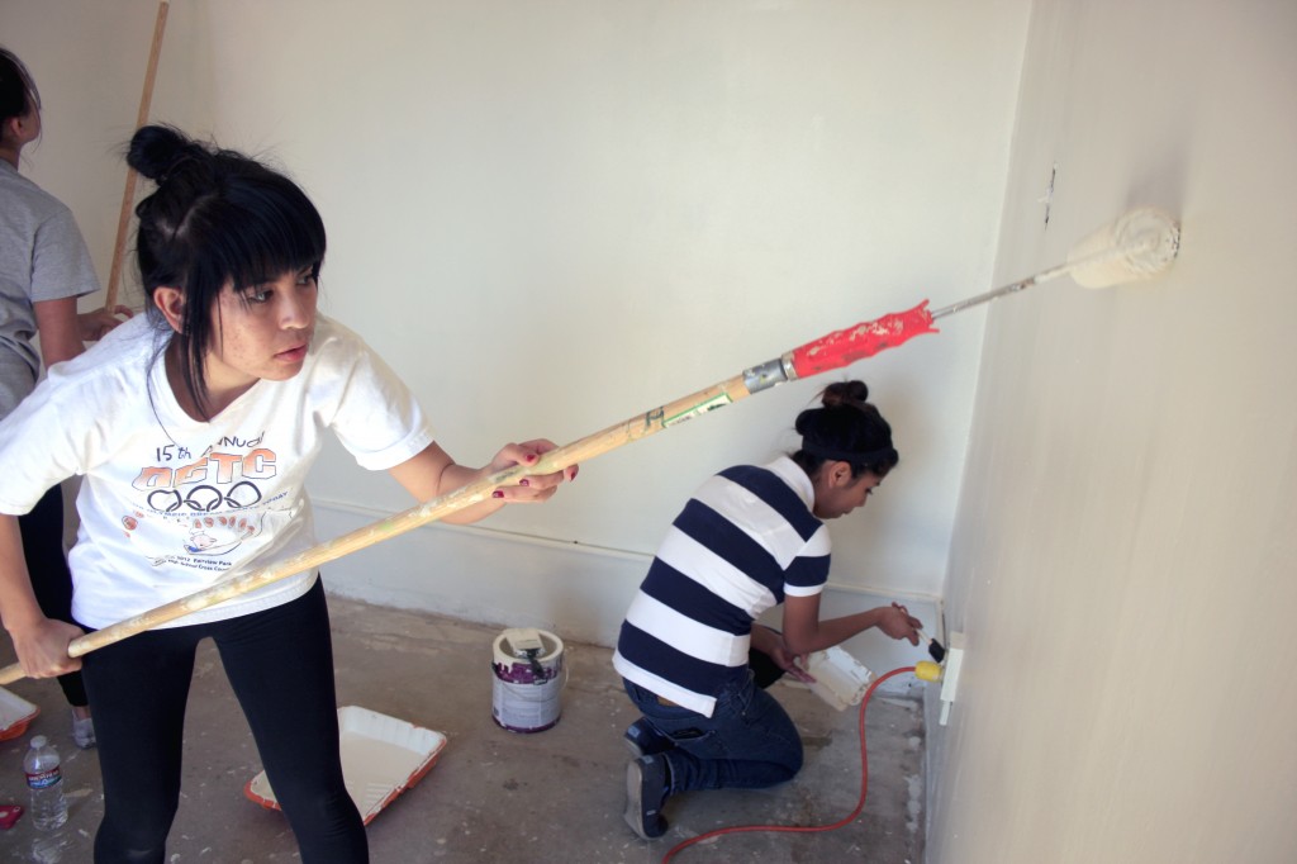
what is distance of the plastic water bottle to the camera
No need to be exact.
Approx. 2.0 m.
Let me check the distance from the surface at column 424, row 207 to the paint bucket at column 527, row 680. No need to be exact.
Approx. 1.1 m.
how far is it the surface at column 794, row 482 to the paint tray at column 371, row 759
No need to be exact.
Approx. 1.0 m.
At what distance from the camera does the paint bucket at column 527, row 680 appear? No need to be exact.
Approx. 2.4 m.
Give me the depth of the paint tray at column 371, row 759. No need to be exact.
Approx. 2.3 m.
